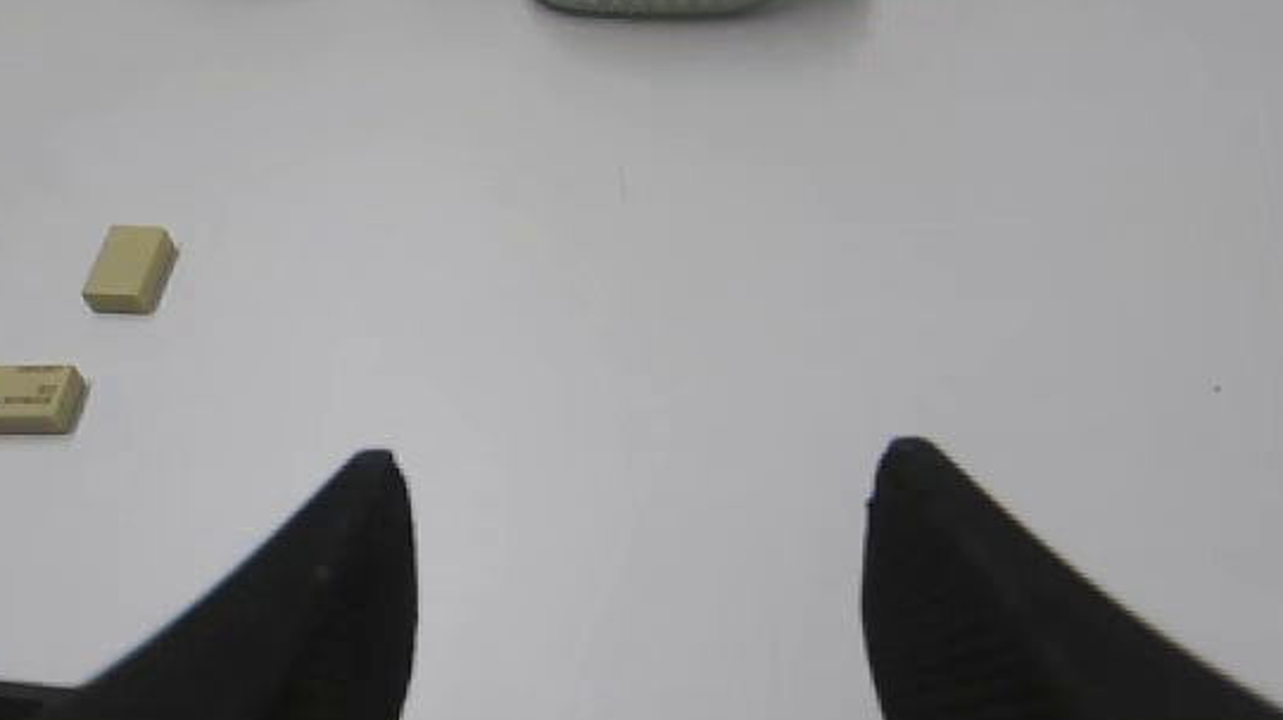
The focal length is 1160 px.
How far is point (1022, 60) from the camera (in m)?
0.491
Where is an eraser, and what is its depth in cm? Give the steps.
Position in the image: (24, 400)
Edges: (24, 367), (24, 433)
Size in the image = 433 - 367 = 66 px
Real size: about 2.2 cm
Depth = focal length * real size / size in the image = 1160 * 2.2 / 66 = 38.7 cm
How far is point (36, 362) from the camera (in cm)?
40.8
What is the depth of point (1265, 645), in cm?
34.2
